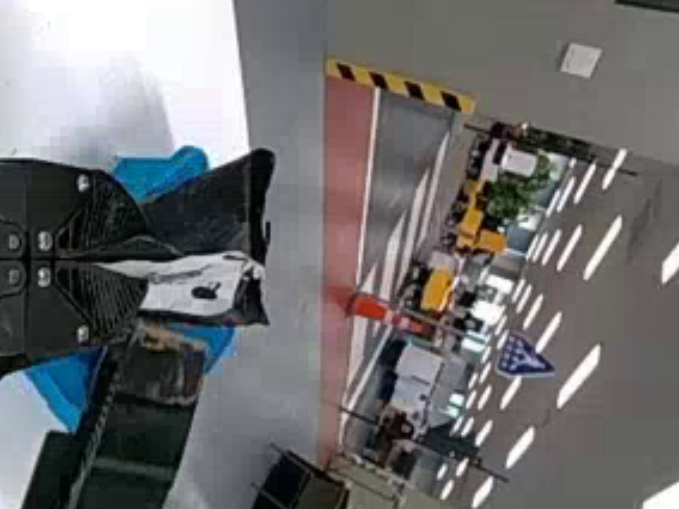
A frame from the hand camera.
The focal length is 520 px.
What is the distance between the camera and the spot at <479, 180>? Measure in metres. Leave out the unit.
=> 9.18
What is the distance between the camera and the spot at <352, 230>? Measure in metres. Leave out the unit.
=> 4.35
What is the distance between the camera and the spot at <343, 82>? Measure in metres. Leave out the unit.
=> 3.04
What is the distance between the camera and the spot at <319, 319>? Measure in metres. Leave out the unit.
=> 4.41
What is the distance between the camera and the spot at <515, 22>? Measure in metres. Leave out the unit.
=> 2.17
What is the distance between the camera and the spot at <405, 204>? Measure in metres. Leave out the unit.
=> 5.82
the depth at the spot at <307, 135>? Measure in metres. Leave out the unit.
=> 2.84
